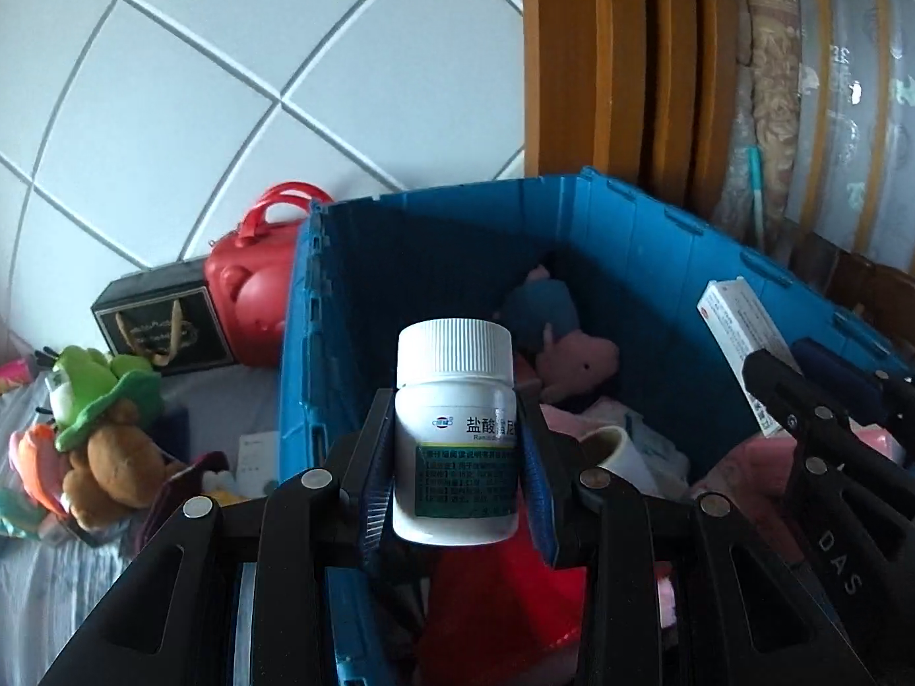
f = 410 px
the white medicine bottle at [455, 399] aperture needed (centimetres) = 3
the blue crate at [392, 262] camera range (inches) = 22
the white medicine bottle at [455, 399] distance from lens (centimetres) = 10
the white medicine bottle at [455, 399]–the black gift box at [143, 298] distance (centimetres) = 72
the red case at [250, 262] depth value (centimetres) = 55
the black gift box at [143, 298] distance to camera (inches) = 22
